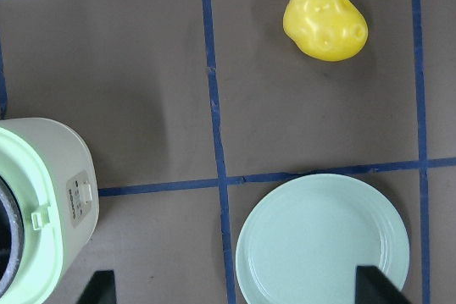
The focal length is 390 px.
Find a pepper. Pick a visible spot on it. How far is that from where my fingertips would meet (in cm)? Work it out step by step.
Where the fingertips would meet: pixel (233, 278), depth ≈ 16.0 cm
Pepper: pixel (325, 24), depth ≈ 40.5 cm
Forward = object depth - fingertip depth = 40.5 - 16.0 = 24.5 cm
Right of the fingertips ≈ 11.1 cm
Down from the fingertips ≈ -17.1 cm
Straight-line distance = sqrt(forward^2 + right^2 + down^2) = sqrt(24.5^2 + 11.1^2 + (-17.1)^2) = 31.9 cm
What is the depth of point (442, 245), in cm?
47.7
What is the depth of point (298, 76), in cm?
45.6
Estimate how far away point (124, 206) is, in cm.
47.0
